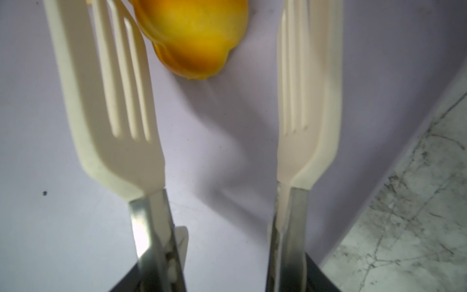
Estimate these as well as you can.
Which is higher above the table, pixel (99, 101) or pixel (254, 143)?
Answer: pixel (99, 101)
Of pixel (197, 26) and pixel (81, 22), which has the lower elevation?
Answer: pixel (197, 26)
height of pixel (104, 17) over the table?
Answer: approximately 0.046 m
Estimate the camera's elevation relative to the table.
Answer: approximately 0.109 m
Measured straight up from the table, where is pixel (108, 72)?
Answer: approximately 0.049 m
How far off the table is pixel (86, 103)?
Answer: approximately 0.060 m
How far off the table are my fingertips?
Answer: approximately 0.022 m
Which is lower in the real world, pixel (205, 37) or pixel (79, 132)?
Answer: pixel (205, 37)
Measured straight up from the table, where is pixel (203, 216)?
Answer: approximately 0.000 m
